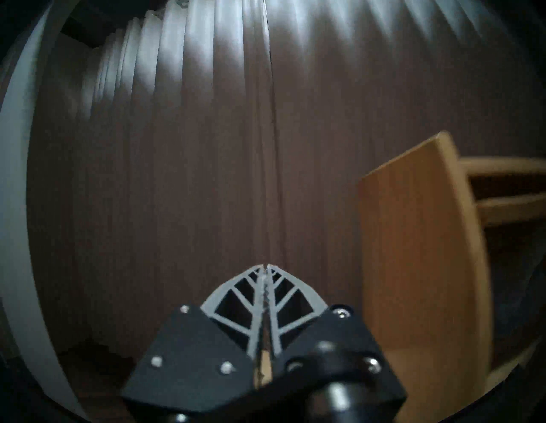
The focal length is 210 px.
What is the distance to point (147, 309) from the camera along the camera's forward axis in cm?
123.7

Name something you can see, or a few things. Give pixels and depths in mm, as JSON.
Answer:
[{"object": "light-wood cabinet", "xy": [413, 251], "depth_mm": 198}]

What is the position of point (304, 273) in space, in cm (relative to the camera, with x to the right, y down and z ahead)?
(16.8, 31.0, 100.3)

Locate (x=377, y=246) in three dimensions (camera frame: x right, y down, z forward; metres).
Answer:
(0.165, 0.055, 0.309)

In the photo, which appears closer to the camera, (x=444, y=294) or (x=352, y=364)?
(x=352, y=364)

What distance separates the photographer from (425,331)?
0.548ft

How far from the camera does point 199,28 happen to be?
47.69 inches

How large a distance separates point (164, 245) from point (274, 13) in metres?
1.562

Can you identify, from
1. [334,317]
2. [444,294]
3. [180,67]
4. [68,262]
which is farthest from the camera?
[68,262]

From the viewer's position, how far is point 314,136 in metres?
1.022

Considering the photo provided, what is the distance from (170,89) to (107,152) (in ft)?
2.243

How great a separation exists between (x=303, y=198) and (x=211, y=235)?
1.713ft

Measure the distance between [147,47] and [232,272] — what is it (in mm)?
1758

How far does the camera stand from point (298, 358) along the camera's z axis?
0.055 metres

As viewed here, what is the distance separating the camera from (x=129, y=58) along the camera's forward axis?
1372 millimetres

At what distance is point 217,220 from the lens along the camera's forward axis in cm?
109.0

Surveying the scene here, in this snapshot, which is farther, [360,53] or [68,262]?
[68,262]

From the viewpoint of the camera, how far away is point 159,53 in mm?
1277
